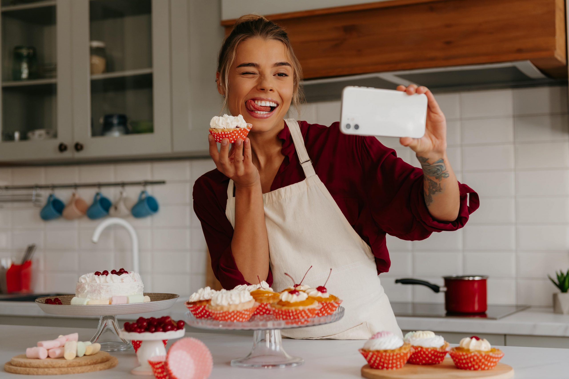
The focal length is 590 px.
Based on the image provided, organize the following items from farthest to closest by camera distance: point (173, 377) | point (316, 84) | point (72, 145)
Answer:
1. point (72, 145)
2. point (316, 84)
3. point (173, 377)

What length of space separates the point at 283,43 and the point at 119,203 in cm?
174

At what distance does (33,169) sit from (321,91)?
1650 mm

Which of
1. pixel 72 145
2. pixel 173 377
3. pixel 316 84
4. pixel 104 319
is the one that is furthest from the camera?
pixel 72 145

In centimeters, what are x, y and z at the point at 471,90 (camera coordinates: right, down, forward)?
(76, -40, 240)

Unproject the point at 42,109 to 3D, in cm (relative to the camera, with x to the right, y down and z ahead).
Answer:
(-116, -38, 283)

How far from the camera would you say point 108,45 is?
108 inches

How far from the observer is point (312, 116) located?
8.58ft

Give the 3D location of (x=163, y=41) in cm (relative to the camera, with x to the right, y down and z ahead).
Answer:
(-52, -64, 257)

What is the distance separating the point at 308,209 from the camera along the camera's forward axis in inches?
55.7

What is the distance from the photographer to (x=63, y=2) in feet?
9.11

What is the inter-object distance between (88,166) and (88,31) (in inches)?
27.0

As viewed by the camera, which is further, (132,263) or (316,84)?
(132,263)

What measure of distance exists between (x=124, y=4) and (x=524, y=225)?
1.98 meters

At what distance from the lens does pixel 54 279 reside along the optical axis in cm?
305

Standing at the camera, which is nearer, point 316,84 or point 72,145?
point 316,84

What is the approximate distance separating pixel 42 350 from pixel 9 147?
208 cm

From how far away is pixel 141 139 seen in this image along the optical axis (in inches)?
102

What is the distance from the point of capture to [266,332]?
103cm

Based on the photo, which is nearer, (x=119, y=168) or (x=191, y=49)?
(x=191, y=49)

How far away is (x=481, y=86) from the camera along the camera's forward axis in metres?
2.38

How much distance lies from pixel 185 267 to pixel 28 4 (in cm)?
151

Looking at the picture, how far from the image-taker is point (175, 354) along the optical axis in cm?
86
